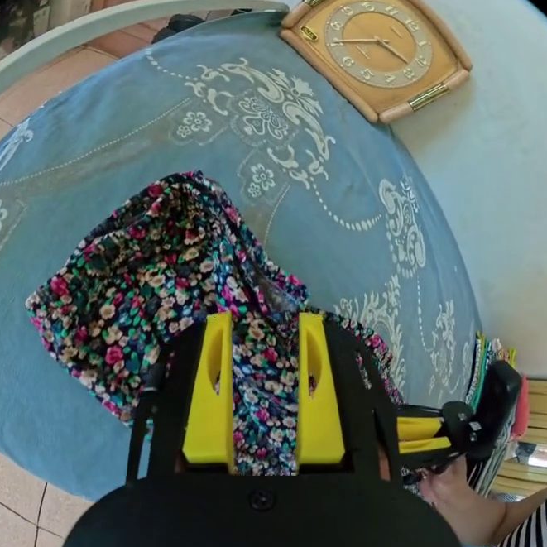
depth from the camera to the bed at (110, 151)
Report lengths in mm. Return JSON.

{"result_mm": 260}

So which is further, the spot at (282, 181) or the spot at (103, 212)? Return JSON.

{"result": "spot at (282, 181)"}

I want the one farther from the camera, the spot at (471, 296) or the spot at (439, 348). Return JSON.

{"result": "spot at (471, 296)"}

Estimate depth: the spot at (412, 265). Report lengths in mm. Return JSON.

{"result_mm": 650}

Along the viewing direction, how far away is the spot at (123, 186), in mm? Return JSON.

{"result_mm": 266}

